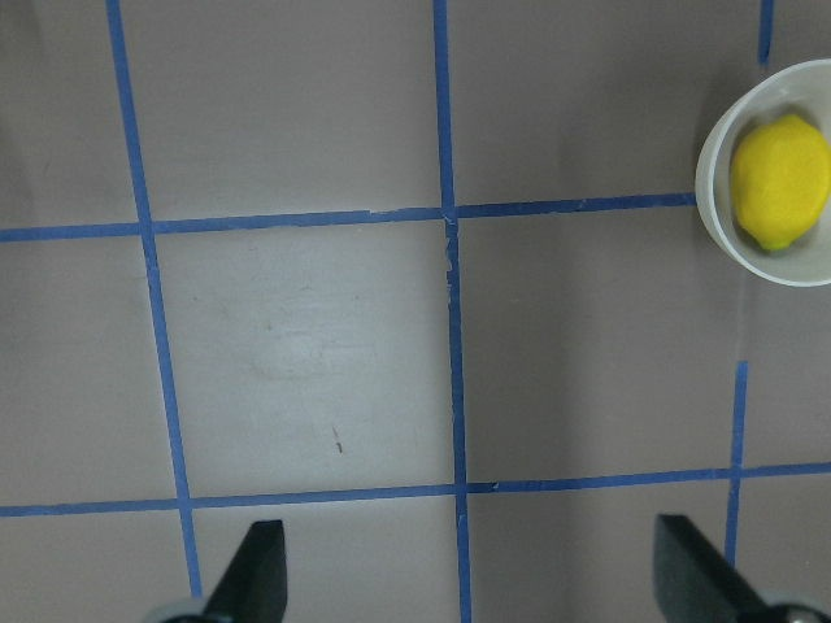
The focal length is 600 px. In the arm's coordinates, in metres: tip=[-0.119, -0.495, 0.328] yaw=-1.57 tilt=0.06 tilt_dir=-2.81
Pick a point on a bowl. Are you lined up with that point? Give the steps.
Bowl: pixel (797, 90)
Where the gripper would land: (429, 314)
Error right in the picture ≈ 0.266 m
Error up in the picture ≈ 0.165 m
Picture right, in the arm's axes = (cos(yaw), sin(yaw)) = (cos(-1.57), sin(-1.57)) = (0.001, -1.000)
Picture up, in the arm's axes = (-sin(yaw), cos(yaw)) = (1.000, 0.001)
Move = error right × picture right + error up × picture up = 0.266 × (0.001, -1.000) + 0.165 × (1.000, 0.001) = (0.165, -0.266) m
New position = tip + move = (-0.119, -0.495) + (0.165, -0.266) = (0.046, -0.761) m
Length of the move = √(0.165² + (-0.266)²) = 0.313 m
Lined up (within 0.02 m)? 0.313 ≥ 0.02, so no
